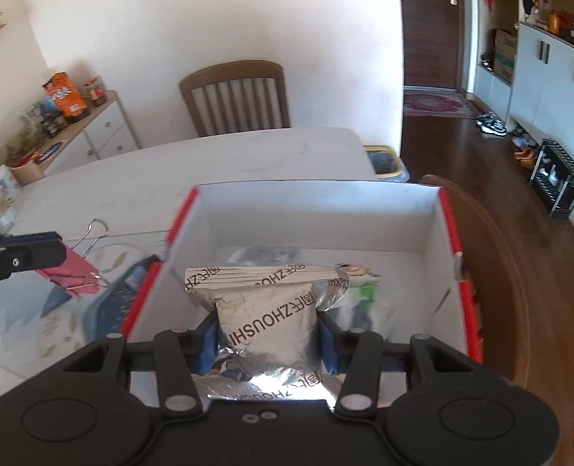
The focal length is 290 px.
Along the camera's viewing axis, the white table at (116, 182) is 59.6 centimeters out.
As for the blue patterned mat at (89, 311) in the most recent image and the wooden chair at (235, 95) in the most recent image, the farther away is the wooden chair.
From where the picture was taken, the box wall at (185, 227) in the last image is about 31.3 centimeters away.
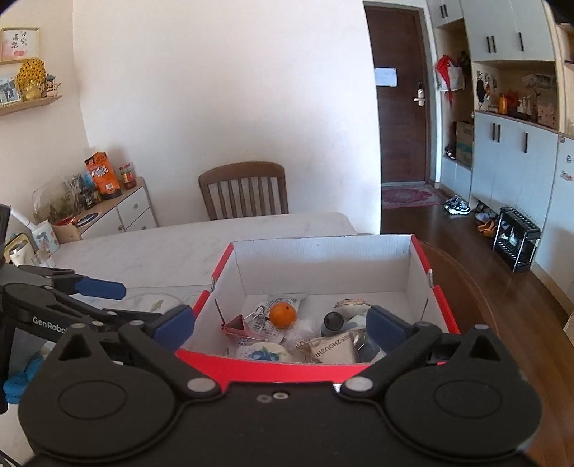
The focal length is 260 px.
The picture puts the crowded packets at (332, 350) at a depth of 26.8 centimeters.
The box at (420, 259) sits 31.3 centimeters from the camera.
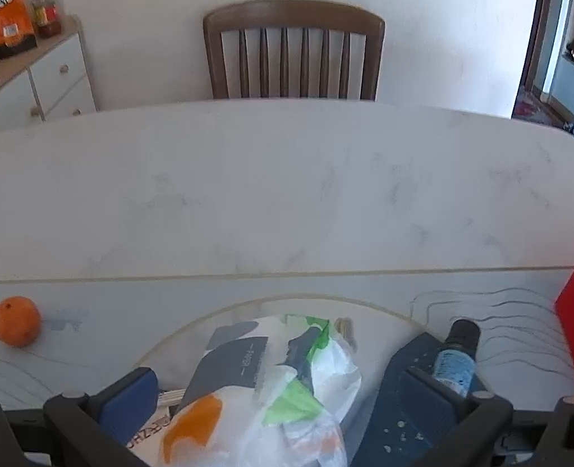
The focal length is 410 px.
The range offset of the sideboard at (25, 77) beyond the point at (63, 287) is 45.4 centimeters.
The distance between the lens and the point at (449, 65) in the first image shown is 230.5 centimeters.
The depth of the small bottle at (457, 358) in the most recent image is 22.1 centimeters.
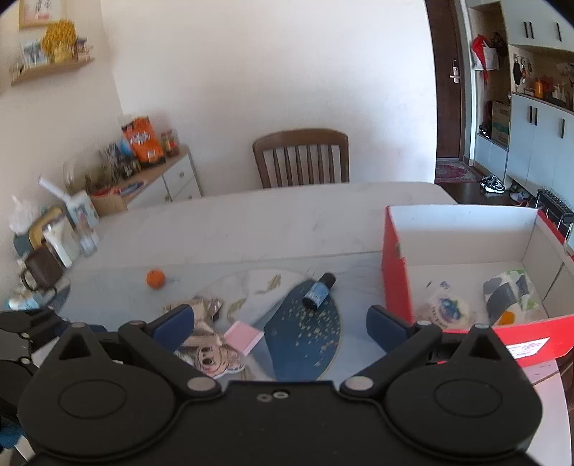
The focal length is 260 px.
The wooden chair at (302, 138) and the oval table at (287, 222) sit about 75.1 centimeters from each other.
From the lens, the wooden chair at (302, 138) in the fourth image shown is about 116.9 centimeters away.
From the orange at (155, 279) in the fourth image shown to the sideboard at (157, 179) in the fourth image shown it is 73.9 centimeters.
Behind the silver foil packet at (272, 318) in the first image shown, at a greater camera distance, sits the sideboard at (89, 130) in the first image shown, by 86.5 centimeters.
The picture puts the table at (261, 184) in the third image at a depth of 38.4 centimeters.
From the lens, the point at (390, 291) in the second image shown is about 41.1 centimeters away.
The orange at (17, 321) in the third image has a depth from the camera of 23.8 centimeters.
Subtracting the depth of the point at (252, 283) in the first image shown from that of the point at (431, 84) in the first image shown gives 234.7 centimeters.
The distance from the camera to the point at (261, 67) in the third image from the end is 106.2 centimeters.
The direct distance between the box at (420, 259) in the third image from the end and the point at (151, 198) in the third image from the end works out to 148.4 centimeters.
